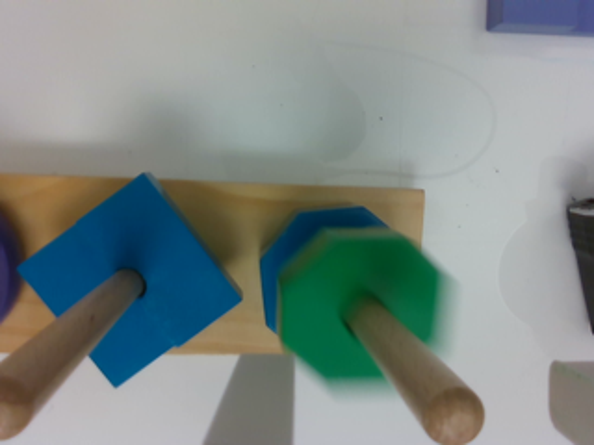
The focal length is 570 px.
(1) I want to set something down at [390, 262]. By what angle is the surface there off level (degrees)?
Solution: 11
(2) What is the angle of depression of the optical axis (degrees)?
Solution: 84
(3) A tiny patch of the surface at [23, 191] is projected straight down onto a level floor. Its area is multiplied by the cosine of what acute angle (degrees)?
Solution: 1
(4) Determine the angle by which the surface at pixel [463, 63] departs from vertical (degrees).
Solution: 90
